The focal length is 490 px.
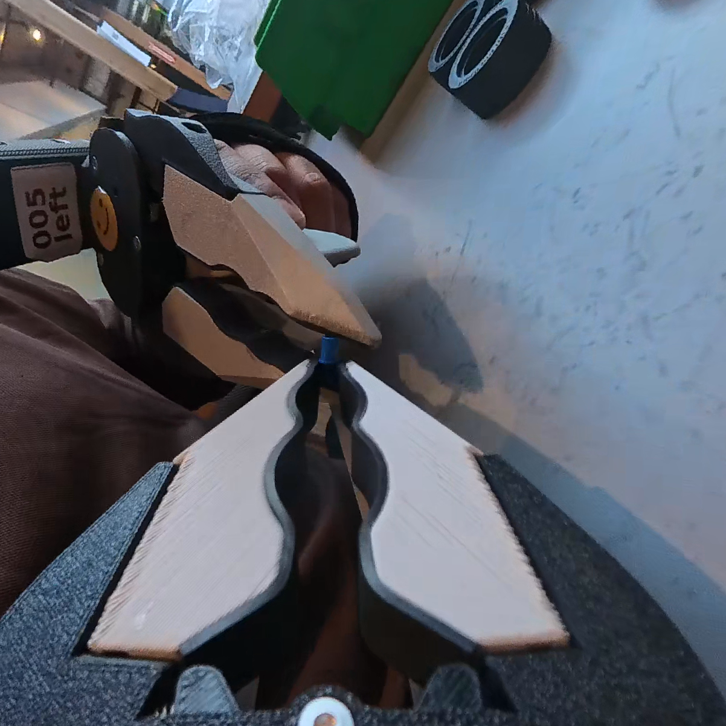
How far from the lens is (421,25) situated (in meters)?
0.382

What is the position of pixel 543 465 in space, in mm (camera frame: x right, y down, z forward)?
(52, 32, 143)

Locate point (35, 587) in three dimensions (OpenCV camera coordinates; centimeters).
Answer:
(-4.8, 3.3, 6.4)

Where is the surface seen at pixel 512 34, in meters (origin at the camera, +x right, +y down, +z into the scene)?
(0.063, -0.138, 0.233)

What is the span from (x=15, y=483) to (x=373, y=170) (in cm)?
30.6

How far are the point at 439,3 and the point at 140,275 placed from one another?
31.2 centimetres

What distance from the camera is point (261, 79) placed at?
0.608 m

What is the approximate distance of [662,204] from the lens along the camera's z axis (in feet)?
0.498

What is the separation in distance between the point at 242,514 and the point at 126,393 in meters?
0.251

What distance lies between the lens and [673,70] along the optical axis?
0.566 feet

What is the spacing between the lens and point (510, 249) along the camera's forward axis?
0.202m

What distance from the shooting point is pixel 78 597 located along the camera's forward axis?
6.3 cm

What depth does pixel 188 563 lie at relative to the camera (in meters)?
0.069

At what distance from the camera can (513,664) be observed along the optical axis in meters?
0.059

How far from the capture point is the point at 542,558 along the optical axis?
0.246 ft
